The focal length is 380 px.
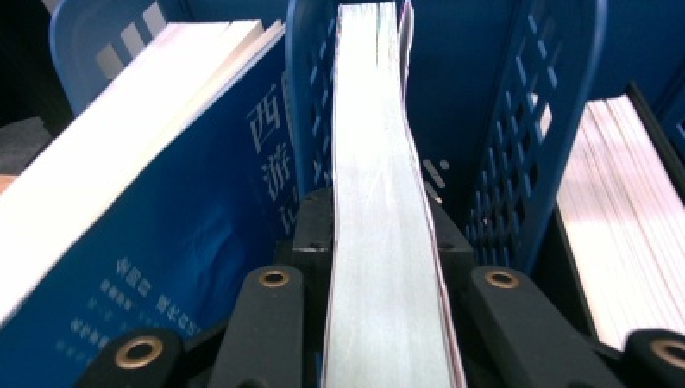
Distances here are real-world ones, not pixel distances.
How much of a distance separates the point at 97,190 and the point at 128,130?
0.028m

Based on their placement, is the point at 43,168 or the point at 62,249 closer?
the point at 62,249

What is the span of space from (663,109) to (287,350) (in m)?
0.227

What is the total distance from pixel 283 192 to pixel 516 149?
0.116 metres

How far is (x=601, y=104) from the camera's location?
0.541ft

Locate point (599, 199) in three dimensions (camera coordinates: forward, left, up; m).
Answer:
(0.132, -0.089, -0.002)

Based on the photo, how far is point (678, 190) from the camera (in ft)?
0.426

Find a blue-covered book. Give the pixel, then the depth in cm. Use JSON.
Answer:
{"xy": [183, 221], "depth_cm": 13.2}

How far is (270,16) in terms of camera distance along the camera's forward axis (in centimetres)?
18.8

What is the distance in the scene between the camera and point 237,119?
0.482 ft

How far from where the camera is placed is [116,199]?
103mm

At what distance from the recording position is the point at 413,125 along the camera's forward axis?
0.227 m

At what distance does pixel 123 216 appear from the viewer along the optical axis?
0.349ft

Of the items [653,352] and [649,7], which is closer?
[653,352]

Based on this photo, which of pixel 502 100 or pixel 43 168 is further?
pixel 502 100

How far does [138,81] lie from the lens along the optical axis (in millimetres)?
145

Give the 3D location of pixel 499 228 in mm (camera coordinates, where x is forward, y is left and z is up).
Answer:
(177, -73, -16)

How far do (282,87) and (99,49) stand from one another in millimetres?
74
